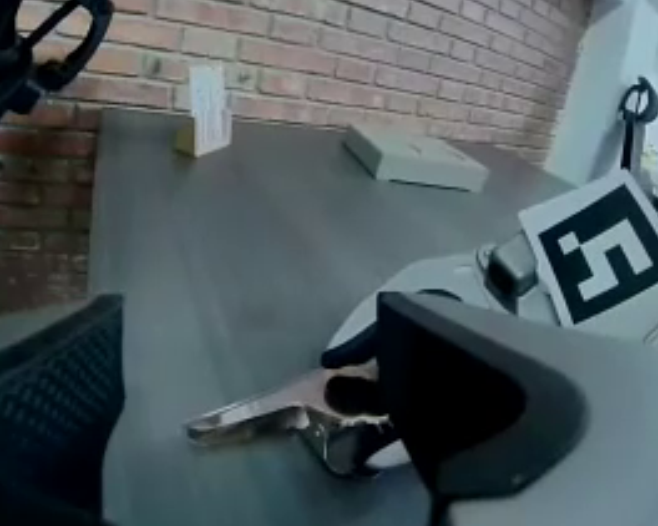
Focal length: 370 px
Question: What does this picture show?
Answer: It shows a gripper's view of a grey table by a brick wall, with a metal tool, a flat pale box and a few other items on it.

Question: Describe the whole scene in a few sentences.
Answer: A grey tabletop stands against a red brick wall, with a flat pale box and a small upright white and tan item near the back. In front, a shiny metal tool with a pointed end is beside a white device, and a square black and white marker is on the right. Dark gripper fingers show at the bottom edges of the view.

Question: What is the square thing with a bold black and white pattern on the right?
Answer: It is a printed fiducial marker, like the ones cameras use for tracking.

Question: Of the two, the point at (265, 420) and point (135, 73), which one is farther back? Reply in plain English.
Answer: That's point (135, 73).

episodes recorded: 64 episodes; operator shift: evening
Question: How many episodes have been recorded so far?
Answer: 64 episodes

